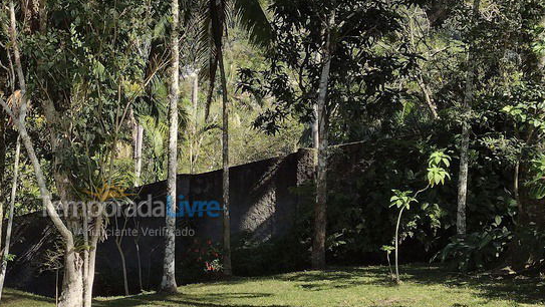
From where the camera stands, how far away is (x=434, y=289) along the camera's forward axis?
12.1 metres

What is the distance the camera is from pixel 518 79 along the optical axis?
1233 centimetres

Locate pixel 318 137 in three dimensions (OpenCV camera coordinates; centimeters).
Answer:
(80, -28, 1534)

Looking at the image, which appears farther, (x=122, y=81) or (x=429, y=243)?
(x=429, y=243)

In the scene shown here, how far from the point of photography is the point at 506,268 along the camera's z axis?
43.6 feet

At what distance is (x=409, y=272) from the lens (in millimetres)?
14178

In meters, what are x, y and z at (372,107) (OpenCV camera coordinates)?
(1.85, -0.87, 16.29)

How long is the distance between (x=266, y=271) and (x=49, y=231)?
4903 mm

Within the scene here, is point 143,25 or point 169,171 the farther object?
point 169,171

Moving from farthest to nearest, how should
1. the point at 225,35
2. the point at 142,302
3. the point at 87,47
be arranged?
the point at 225,35, the point at 142,302, the point at 87,47

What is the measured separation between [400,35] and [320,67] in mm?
2664

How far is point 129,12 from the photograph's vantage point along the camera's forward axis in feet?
28.3

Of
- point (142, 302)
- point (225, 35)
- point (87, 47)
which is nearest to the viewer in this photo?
point (87, 47)

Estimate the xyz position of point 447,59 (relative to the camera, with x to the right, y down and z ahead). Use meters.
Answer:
(2.76, -1.51, 14.07)

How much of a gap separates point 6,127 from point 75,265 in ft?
15.2

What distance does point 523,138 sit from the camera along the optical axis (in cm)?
1410

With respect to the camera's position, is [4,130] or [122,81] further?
[4,130]

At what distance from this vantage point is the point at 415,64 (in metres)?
16.3

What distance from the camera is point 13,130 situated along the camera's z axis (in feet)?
40.0

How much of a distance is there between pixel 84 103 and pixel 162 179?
33.7ft

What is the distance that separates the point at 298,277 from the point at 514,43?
5147 mm

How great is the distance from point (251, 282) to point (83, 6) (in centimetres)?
745

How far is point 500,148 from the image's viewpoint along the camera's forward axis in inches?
528
